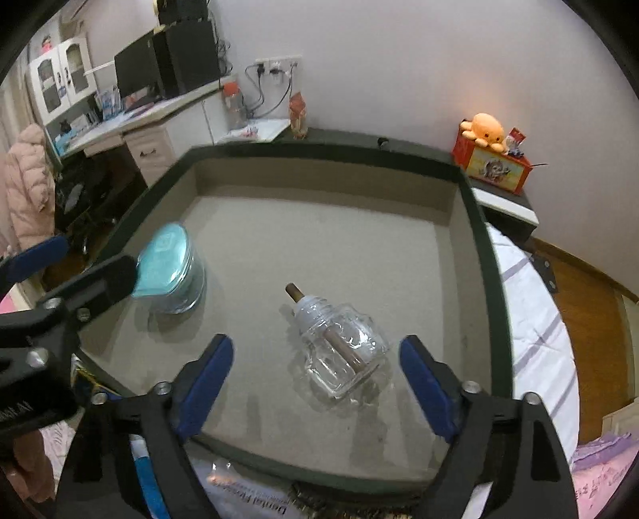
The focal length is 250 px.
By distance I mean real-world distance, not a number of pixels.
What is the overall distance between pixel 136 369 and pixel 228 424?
0.09 meters

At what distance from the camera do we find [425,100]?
2.609 ft

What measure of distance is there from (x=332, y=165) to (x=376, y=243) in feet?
0.28

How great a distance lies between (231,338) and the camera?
0.16 meters

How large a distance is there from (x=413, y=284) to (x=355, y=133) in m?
1.09

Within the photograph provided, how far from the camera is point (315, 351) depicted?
0.14 metres

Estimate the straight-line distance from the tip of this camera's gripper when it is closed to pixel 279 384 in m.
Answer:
0.04

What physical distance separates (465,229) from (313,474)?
0.19m

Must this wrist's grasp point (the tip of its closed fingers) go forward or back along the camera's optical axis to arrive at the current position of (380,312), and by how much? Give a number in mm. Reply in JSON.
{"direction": "forward", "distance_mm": 34}

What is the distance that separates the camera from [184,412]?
60mm

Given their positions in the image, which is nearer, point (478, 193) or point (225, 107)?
point (478, 193)

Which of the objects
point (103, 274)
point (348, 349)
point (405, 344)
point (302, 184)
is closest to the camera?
point (103, 274)

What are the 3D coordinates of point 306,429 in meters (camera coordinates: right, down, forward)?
(-0.004, 0.090, 0.121)

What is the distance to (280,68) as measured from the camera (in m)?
0.84

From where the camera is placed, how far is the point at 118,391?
0.281 feet

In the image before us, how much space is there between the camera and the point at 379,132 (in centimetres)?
99.9

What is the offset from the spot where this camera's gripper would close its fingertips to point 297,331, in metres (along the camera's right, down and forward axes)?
(-0.012, 0.002, 0.029)

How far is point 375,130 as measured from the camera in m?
1.00

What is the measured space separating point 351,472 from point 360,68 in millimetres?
1210

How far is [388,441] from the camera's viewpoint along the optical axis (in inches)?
4.48

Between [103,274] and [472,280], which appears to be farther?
[472,280]

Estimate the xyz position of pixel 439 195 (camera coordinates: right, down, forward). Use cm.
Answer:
(11.8, -7.3, 20.2)

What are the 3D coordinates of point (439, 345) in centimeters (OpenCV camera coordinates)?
(8.4, 4.8, 14.6)

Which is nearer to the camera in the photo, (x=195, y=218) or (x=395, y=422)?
(x=395, y=422)

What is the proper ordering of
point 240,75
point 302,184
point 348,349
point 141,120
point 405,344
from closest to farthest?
point 405,344 → point 348,349 → point 302,184 → point 141,120 → point 240,75

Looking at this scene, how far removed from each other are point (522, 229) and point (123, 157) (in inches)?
116.03

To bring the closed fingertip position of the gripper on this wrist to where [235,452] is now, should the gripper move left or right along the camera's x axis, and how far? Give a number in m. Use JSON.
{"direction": "left", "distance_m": 0.032}
